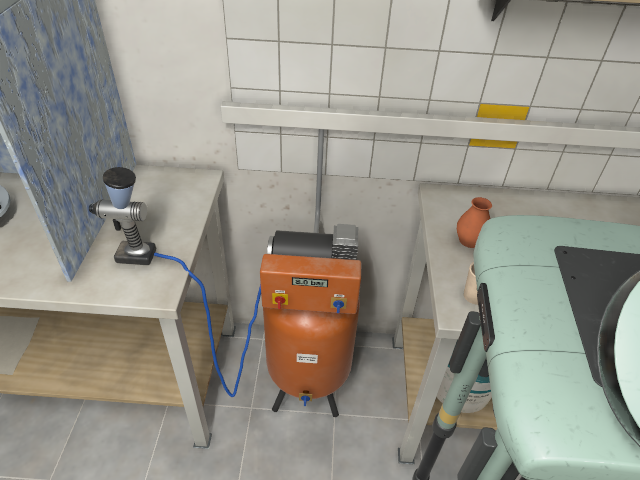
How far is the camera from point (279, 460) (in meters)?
1.90

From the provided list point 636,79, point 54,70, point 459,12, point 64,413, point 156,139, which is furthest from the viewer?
point 64,413

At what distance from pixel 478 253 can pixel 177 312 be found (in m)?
0.80

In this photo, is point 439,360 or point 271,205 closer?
point 439,360

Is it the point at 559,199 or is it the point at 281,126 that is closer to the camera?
the point at 281,126

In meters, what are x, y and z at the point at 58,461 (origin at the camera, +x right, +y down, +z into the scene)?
(-0.953, 0.807, 1.873)

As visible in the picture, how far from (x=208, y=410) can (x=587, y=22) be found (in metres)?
1.83

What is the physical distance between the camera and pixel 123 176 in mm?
1259

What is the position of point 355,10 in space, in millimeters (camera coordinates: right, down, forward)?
(95, -613, 1373)

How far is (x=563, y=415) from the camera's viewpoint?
629 millimetres

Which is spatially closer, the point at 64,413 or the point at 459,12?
the point at 459,12

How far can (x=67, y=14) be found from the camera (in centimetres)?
126.3

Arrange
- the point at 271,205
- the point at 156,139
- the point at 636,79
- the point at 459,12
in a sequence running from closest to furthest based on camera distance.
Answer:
the point at 459,12 → the point at 636,79 → the point at 156,139 → the point at 271,205

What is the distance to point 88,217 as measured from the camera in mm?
1443

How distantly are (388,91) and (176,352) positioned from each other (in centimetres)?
99.4

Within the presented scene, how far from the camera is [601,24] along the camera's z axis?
136.0 centimetres

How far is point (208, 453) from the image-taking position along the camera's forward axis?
6.276 ft

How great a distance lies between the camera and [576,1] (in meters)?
1.33

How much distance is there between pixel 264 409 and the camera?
205.0 centimetres

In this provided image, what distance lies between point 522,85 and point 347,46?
1.707ft

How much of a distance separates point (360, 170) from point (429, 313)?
0.82 meters

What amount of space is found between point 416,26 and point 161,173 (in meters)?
0.94

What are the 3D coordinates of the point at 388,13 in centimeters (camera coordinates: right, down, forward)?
(18.3, -60.5, 137.3)
